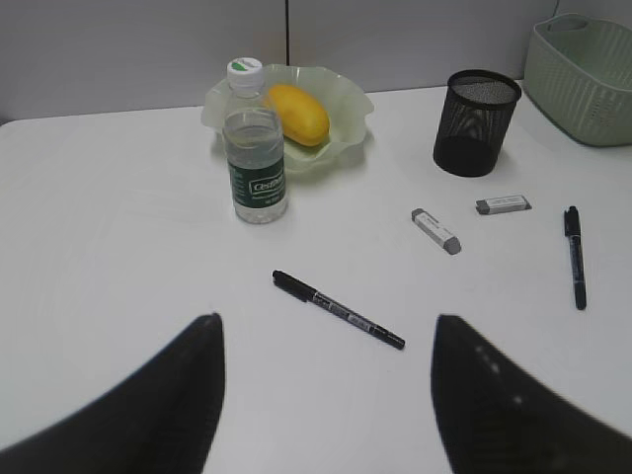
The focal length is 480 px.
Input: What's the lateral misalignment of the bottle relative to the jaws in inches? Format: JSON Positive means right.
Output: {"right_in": -2.5}
